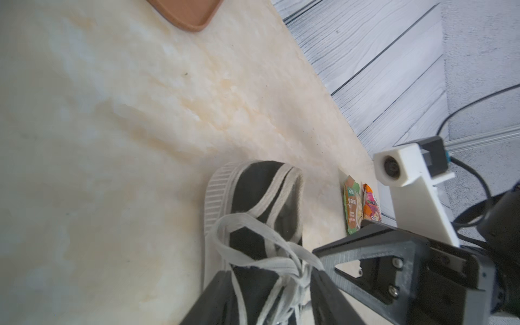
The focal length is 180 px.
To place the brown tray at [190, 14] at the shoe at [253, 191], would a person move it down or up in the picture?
down

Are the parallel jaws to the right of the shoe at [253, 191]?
yes

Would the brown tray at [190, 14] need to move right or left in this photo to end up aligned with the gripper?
right

